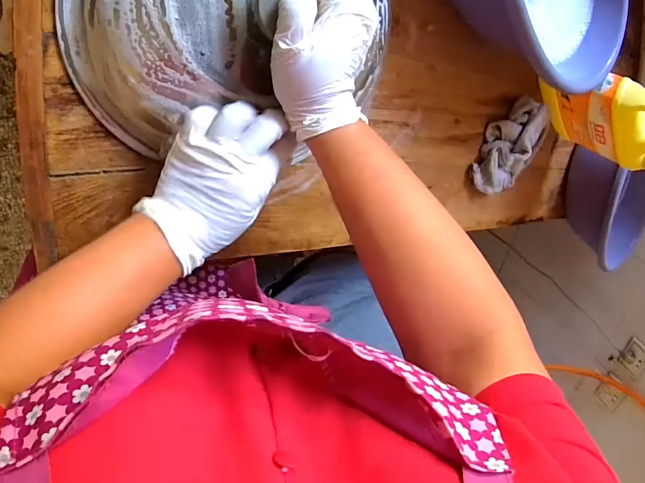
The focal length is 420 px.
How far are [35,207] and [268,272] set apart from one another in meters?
0.511

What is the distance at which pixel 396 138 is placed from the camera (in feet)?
1.626

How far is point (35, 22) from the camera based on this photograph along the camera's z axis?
10.04 inches

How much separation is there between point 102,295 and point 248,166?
0.137 meters

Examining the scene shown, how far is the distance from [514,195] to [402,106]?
325mm

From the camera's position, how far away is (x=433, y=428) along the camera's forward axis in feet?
0.506

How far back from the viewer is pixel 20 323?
0.214m

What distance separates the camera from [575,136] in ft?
2.011

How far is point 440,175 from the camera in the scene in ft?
1.875

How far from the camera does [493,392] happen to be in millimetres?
212

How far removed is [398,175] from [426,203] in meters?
0.027

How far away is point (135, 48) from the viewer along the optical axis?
26.2 cm

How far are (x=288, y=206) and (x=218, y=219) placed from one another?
165mm

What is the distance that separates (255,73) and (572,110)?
0.519 m

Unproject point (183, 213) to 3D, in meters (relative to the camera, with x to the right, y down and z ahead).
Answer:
(-0.103, -0.021, 0.302)

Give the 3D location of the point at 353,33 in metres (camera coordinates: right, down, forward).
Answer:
(0.029, -0.145, 0.274)

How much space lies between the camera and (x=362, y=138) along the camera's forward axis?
0.957ft

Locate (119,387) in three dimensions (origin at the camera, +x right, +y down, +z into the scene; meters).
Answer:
(-0.072, 0.055, 0.136)
